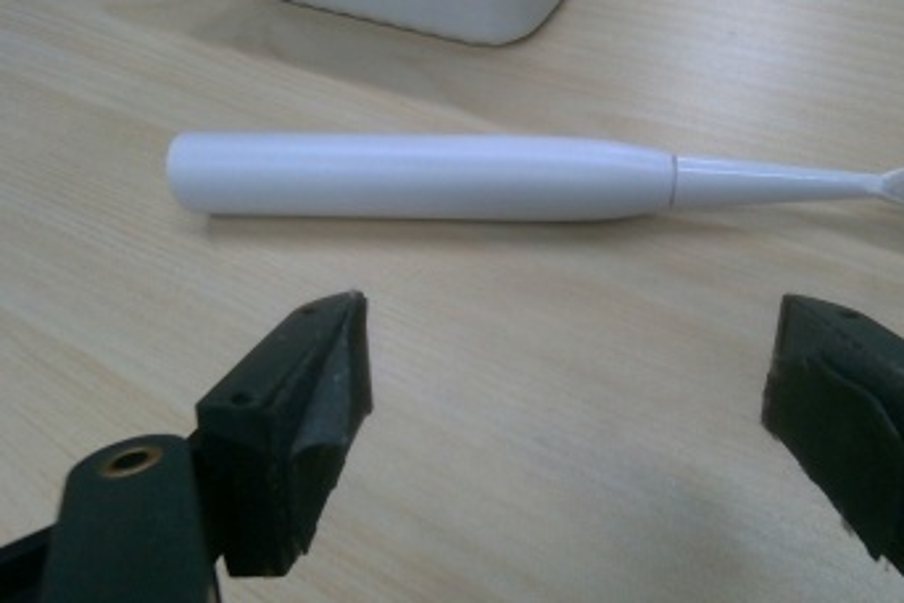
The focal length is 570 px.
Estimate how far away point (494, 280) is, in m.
0.17
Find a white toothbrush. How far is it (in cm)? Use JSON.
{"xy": [507, 177], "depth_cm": 16.4}
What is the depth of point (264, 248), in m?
0.18
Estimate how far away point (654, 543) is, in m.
0.12
